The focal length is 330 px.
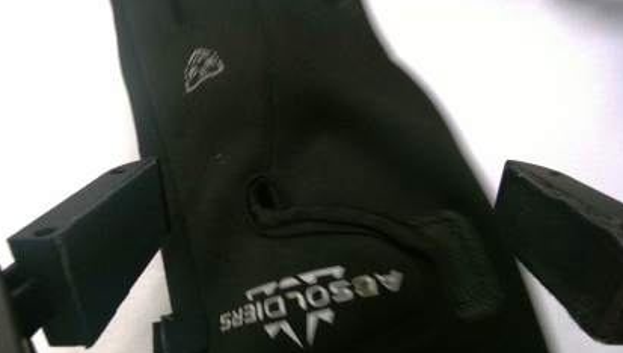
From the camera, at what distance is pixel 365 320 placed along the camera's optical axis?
7.4 centimetres

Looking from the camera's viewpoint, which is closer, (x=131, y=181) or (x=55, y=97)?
(x=131, y=181)

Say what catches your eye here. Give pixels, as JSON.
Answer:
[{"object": "black fabric glove", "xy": [322, 184]}]

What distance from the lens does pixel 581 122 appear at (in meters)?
0.14

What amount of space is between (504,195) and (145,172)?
7.5cm

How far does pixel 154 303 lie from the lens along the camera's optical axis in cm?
9.1

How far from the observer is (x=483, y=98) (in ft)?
0.46

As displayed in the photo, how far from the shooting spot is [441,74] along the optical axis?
0.477 ft

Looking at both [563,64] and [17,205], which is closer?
[17,205]

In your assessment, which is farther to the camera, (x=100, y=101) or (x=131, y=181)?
(x=100, y=101)

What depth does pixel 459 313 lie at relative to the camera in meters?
0.07

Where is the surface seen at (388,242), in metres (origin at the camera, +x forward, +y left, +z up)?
(0.083, -0.019, -0.017)

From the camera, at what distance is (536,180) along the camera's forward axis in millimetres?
62

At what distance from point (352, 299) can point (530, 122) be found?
115 millimetres

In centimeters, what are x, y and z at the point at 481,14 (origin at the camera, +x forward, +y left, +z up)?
(15.9, -8.3, 7.9)

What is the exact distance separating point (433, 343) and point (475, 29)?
144mm

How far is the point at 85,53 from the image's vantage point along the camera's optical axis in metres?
0.15

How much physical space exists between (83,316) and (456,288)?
7.4 centimetres
